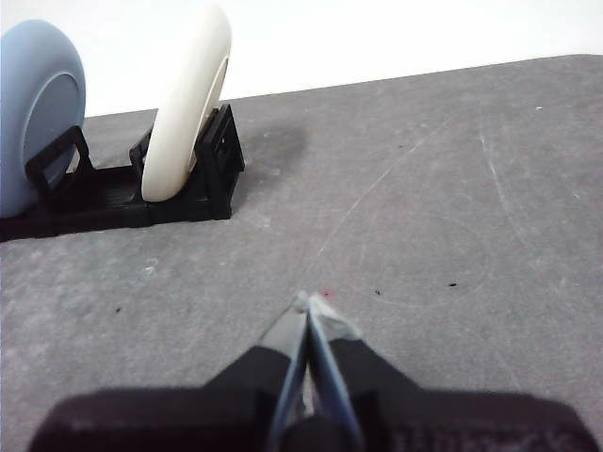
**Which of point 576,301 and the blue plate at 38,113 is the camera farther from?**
the blue plate at 38,113

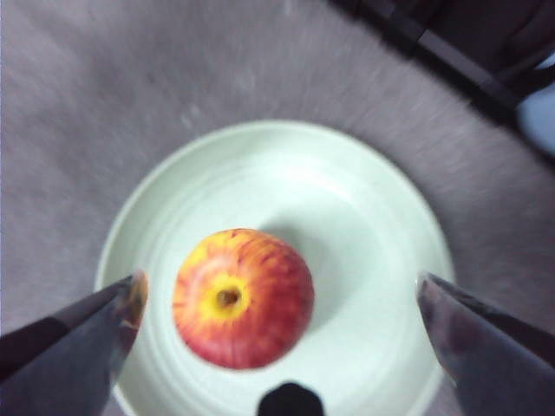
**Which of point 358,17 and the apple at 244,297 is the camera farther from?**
point 358,17

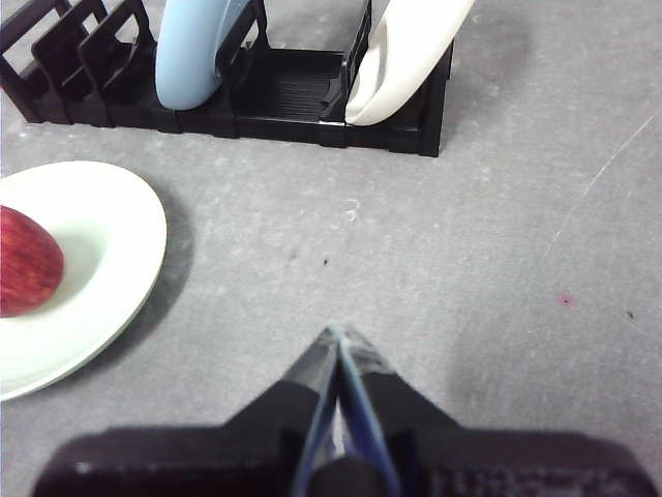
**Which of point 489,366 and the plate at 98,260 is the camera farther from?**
the plate at 98,260

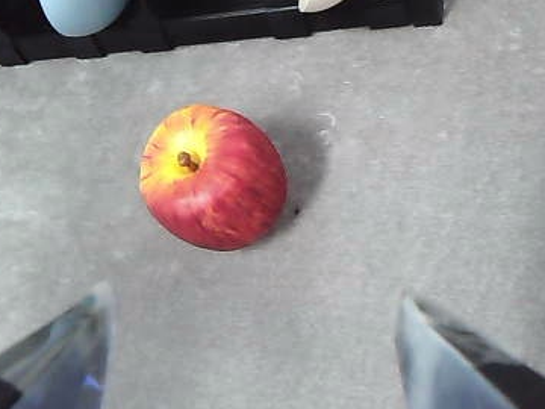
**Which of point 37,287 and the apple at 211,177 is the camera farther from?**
point 37,287

